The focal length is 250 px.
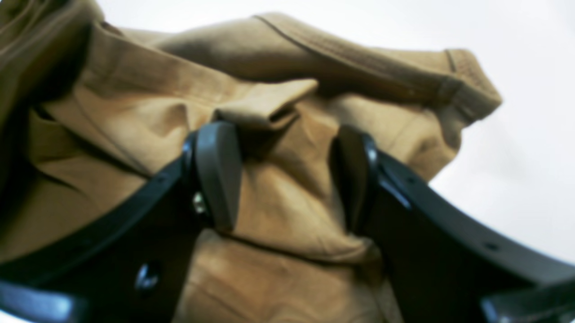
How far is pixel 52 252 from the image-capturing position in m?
0.050

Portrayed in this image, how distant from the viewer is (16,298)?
0.040 metres

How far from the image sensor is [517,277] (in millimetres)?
43

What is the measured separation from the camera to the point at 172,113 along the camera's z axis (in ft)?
0.381

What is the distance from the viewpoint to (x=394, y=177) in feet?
0.253

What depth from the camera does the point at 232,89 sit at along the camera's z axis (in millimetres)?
118

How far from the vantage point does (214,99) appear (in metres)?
0.118
